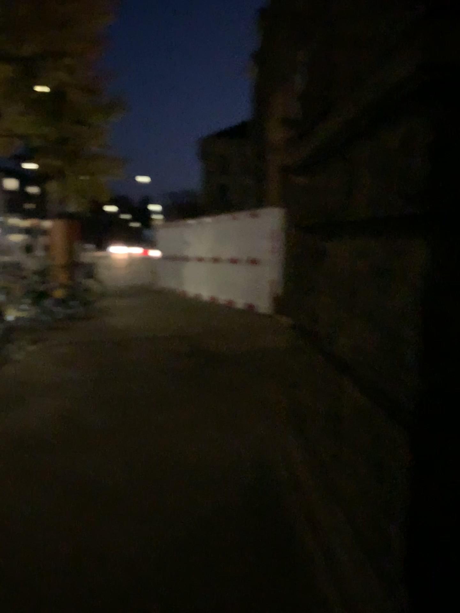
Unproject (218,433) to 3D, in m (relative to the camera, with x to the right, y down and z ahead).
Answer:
(-0.08, 0.96, 3.73)

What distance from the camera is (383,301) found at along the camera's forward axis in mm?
1562

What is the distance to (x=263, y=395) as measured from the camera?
4.73 m

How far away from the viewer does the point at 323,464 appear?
2332mm

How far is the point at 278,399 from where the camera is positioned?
453cm

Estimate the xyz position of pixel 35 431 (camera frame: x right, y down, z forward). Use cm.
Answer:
(-141, 96, 378)

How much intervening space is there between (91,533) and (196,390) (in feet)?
8.25

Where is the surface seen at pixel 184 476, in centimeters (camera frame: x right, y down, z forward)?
(-26, 103, 301)

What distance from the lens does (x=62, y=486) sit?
9.48 feet

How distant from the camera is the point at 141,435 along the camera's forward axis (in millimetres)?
3662

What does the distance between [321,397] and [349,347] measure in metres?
0.56

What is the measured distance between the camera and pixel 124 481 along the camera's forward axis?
2.94 meters

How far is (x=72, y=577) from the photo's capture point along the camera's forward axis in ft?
6.86

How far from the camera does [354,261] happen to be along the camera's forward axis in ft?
6.19
